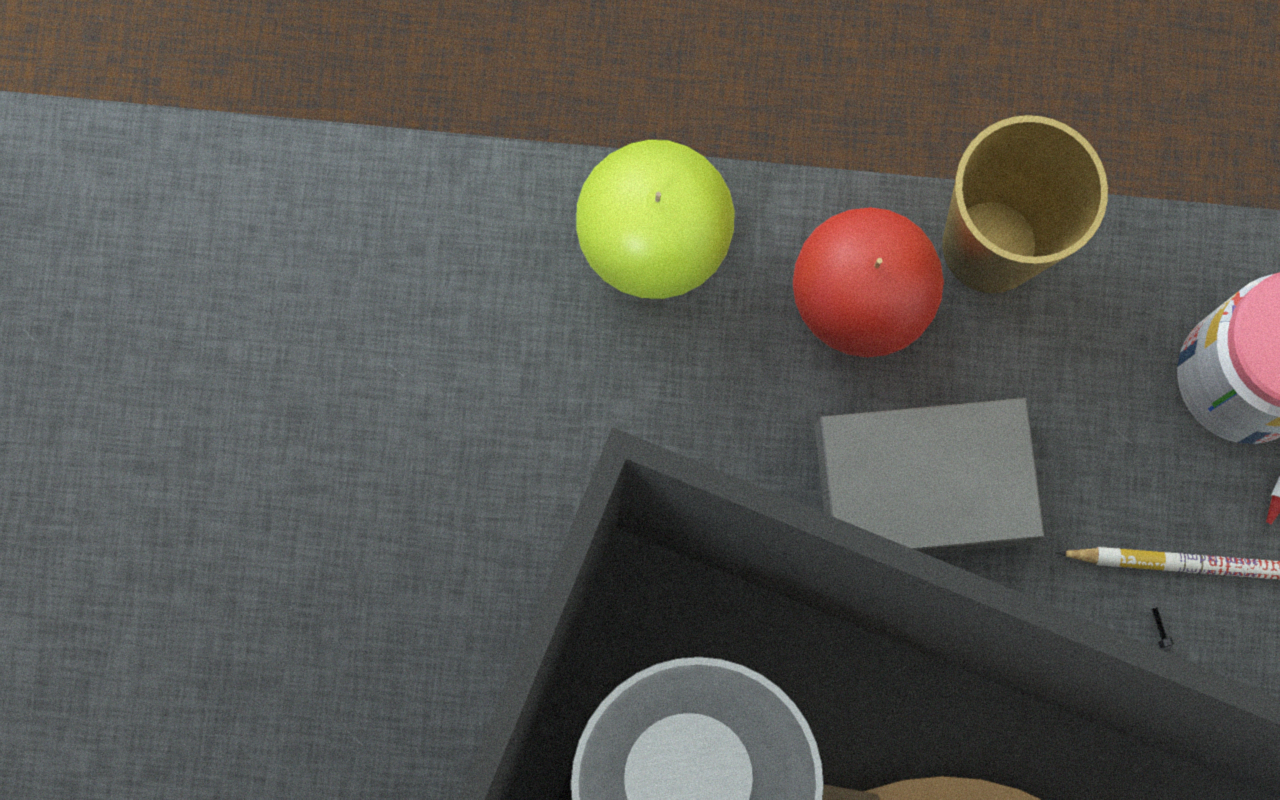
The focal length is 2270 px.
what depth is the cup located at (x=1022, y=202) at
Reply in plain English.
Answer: The camera is 112.1 cm from the cup located at (x=1022, y=202).
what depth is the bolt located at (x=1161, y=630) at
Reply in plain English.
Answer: Approximately 109.5 cm.
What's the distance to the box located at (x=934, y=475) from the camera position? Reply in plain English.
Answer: About 108.2 cm.
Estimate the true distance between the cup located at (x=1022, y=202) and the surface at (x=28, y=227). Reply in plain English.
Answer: ~49.2 cm
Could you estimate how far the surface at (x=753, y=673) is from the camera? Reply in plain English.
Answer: Maybe 97.3 cm.
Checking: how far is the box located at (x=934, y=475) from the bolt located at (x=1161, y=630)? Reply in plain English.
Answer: Approximately 13.5 cm.
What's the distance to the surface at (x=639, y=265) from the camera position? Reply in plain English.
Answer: The surface at (x=639, y=265) sits about 106.5 cm away.
